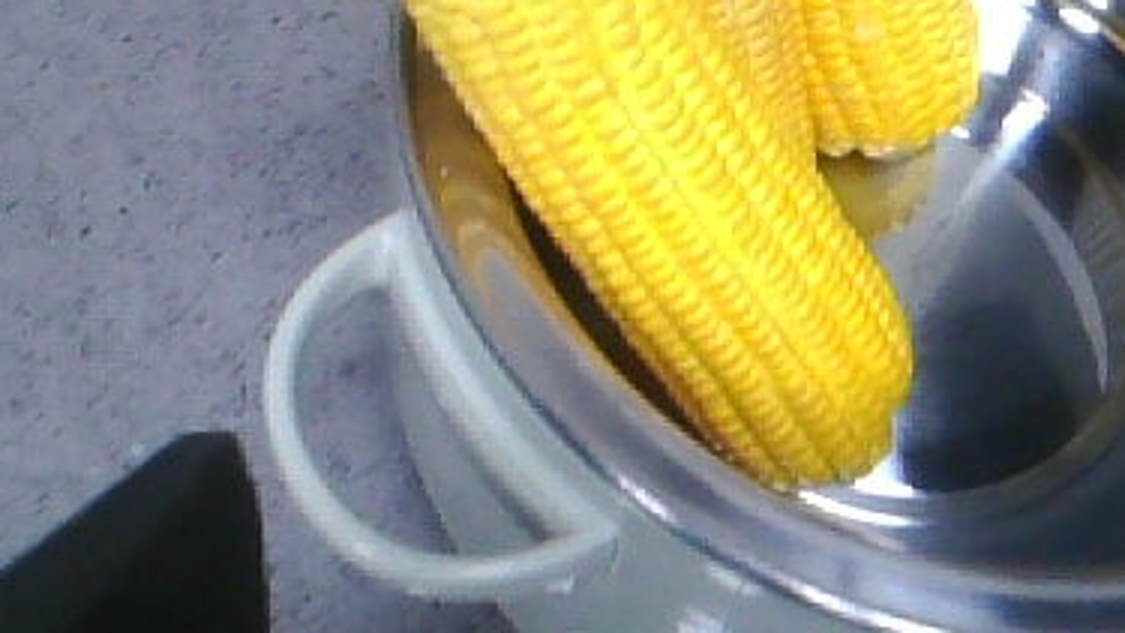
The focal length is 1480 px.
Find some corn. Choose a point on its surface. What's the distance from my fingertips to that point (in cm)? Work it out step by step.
Where the fingertips would meet: at (730, 507), depth ≈ 12.0 cm
Corn: at (703, 229), depth ≈ 27.3 cm
Forward = object depth - fingertip depth = 27.3 - 12.0 = 15.3 cm
Right of the fingertips ≈ -0.5 cm
Down from the fingertips ≈ -1.3 cm
Distance = sqrt(forward^2 + right^2 + down^2) = sqrt(15.3^2 + (-0.5)^2 + (-1.3)^2) = 15.4 cm
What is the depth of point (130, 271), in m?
0.39
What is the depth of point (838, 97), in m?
0.35
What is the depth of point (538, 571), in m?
0.24
